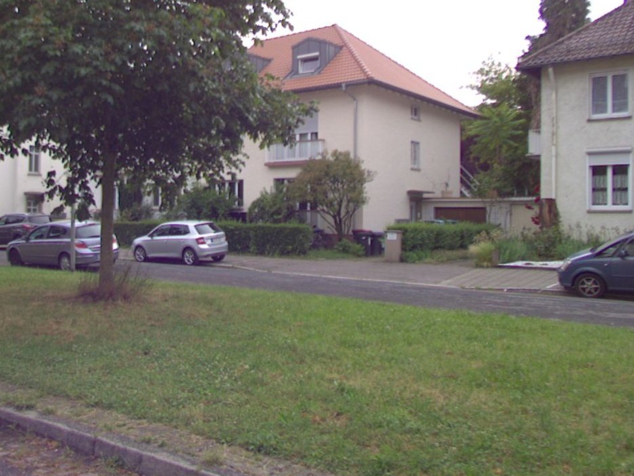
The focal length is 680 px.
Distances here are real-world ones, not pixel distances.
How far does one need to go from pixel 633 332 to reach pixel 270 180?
828 inches

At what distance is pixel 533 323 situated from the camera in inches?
445

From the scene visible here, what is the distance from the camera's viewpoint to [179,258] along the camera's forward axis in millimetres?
23162

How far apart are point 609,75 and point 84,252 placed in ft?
59.0

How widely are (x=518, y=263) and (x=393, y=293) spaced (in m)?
8.37

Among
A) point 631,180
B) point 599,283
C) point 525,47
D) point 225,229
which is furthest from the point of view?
point 525,47

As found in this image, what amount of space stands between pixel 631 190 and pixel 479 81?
21.7 meters

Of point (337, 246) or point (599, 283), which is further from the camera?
point (337, 246)

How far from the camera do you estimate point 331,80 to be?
29.5 metres

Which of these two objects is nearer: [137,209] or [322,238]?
[322,238]

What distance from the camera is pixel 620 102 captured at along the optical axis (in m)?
24.3

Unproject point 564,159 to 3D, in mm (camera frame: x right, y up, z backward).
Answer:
(8293, 2655, -24922)

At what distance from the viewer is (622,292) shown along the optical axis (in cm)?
1658

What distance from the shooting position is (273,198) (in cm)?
2994

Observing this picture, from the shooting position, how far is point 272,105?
39.0 feet

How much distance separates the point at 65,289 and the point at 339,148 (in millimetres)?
18127

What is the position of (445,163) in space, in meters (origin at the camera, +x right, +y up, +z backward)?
(6.42, 3.73, -36.28)

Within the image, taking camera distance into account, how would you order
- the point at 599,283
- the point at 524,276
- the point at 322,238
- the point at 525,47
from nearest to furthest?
the point at 599,283
the point at 524,276
the point at 322,238
the point at 525,47

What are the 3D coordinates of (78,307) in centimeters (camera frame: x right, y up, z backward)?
(-371, -107, -1024)

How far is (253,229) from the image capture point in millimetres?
26784

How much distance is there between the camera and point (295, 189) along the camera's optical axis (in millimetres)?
27043

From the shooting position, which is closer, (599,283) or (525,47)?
(599,283)

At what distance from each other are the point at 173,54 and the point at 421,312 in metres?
6.31
